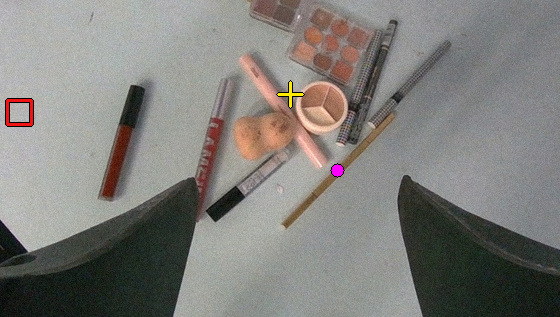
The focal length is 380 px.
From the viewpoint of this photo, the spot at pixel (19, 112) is 0.338 meters away.
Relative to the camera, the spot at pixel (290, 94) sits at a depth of 0.363 meters.
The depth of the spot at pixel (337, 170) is 0.350 meters.
